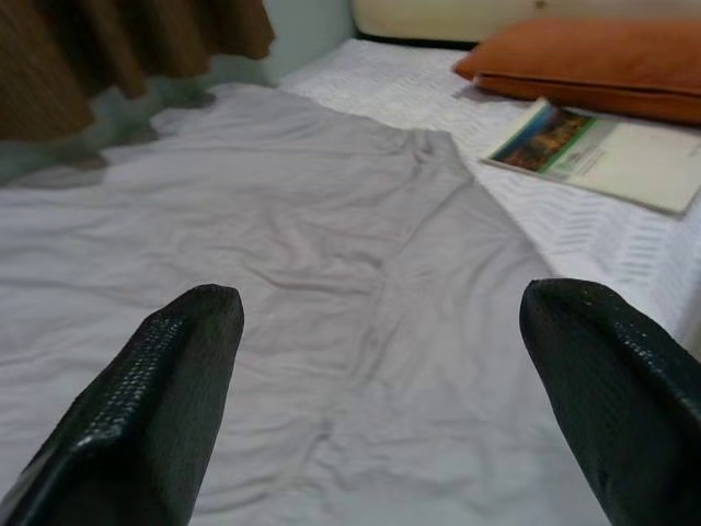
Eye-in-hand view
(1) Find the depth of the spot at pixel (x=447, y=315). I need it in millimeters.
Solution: That's 408 mm.
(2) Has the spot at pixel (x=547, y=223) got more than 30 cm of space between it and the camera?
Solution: Yes
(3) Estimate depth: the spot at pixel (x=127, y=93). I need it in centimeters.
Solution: Approximately 80.9 cm.
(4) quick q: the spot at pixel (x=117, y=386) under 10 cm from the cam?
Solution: Yes
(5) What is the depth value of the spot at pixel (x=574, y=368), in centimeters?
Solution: That's 8.0 cm.
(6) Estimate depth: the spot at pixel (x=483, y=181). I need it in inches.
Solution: About 25.7 in.
